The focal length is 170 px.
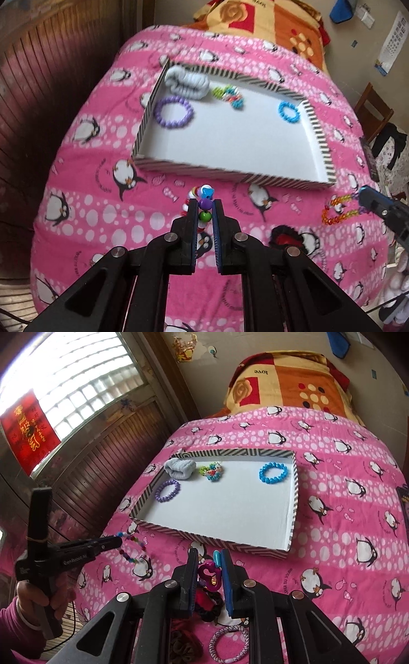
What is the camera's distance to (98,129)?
0.229m

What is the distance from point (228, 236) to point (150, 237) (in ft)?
0.456

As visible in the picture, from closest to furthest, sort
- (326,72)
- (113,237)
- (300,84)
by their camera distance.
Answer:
1. (113,237)
2. (300,84)
3. (326,72)

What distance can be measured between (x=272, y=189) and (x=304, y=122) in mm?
207

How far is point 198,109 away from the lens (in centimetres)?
28.8

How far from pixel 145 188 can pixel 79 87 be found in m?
0.429

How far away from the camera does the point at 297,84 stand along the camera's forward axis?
1.342 ft

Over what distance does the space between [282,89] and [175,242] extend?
38.3cm

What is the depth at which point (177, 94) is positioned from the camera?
0.946 ft

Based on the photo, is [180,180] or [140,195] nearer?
[140,195]

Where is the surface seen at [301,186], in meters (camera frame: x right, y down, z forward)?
(0.159, 0.034, 0.245)

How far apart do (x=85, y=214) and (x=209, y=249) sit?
165 millimetres

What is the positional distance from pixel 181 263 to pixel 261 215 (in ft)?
0.607

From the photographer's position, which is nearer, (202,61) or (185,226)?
(185,226)

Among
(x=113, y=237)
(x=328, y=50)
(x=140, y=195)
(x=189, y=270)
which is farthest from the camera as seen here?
(x=328, y=50)

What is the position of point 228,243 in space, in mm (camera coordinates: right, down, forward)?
(11, 37, 76)

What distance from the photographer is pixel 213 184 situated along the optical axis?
0.234 meters

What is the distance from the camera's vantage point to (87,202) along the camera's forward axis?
0.599 feet

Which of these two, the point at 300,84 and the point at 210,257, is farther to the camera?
the point at 300,84

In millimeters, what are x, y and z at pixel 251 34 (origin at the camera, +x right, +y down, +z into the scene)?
(156, -436, 426)

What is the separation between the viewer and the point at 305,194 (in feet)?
0.843

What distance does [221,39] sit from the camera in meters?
0.417

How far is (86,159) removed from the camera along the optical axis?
0.208m
